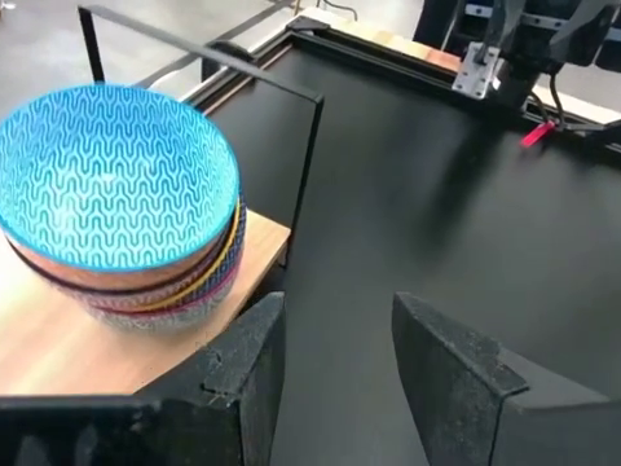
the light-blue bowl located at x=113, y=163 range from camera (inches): 9.1
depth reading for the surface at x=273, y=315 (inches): 3.5
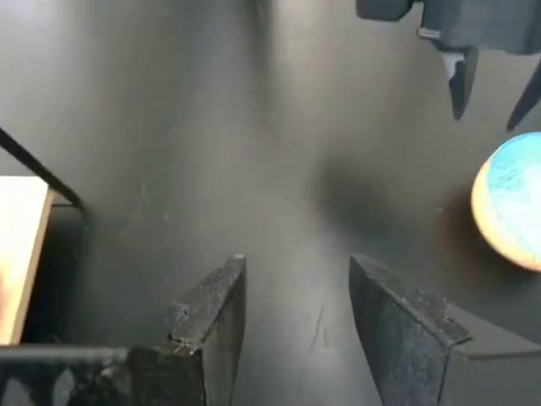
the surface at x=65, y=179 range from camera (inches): 13.6
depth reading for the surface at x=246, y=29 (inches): 16.7
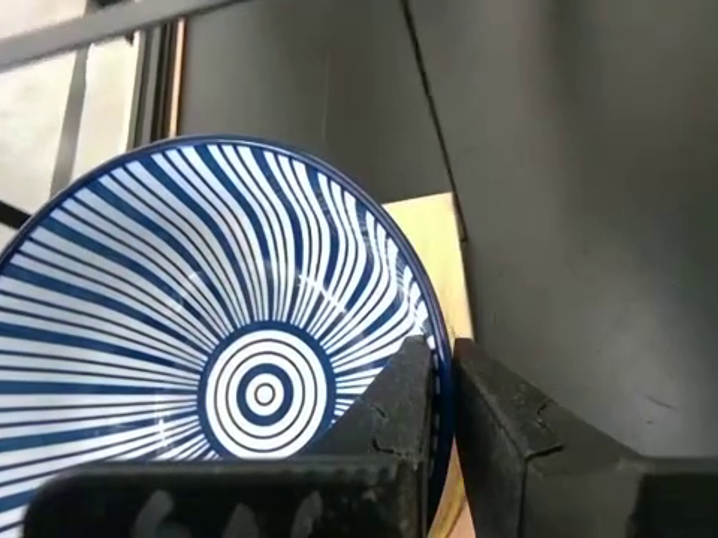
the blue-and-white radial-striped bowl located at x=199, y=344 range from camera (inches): 6.1
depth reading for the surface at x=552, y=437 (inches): 2.4
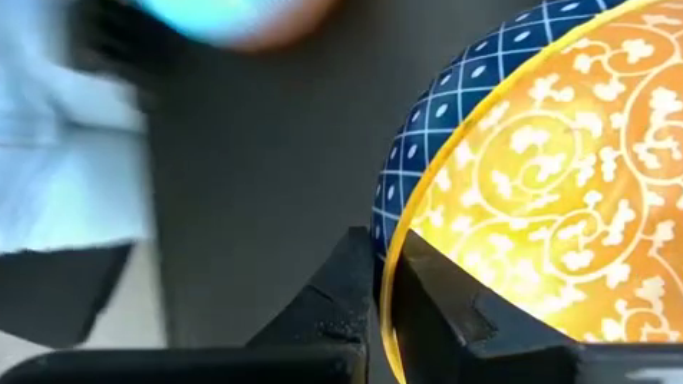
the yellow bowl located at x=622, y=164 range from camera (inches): 4.9
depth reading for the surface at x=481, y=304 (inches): 2.7
